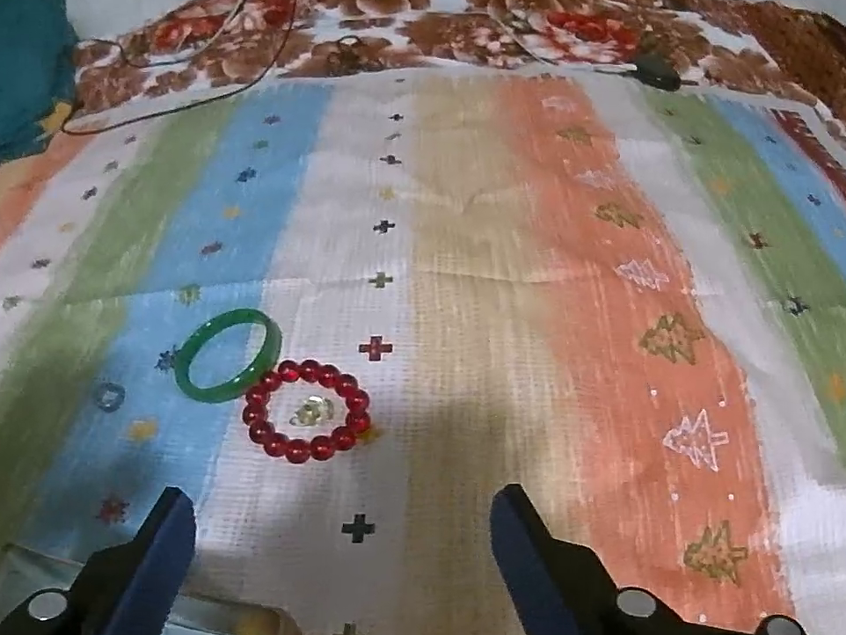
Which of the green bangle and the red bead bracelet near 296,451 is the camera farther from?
green bangle
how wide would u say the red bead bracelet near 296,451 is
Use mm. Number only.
65
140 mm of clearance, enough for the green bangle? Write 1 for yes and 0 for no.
1
